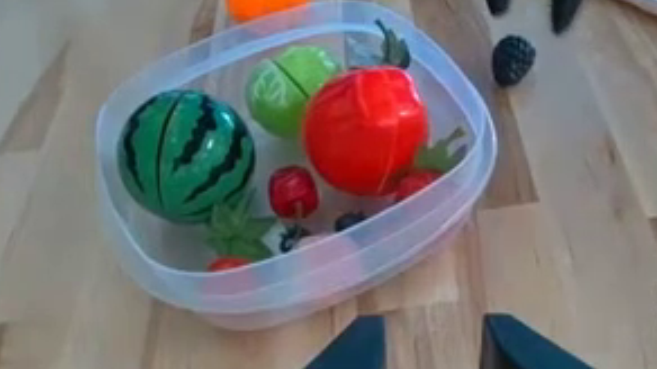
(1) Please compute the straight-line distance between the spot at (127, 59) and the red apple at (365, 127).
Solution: 23.3 centimetres
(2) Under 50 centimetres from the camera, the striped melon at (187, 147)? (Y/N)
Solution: Y
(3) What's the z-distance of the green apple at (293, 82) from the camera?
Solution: 34.0 centimetres
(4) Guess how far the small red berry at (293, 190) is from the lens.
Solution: 32.4 centimetres
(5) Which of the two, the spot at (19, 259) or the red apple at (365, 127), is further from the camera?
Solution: the spot at (19, 259)
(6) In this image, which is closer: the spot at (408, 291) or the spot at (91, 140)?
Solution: the spot at (408, 291)
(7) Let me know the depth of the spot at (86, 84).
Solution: 46.6 centimetres
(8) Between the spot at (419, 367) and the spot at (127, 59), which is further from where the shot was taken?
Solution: the spot at (127, 59)
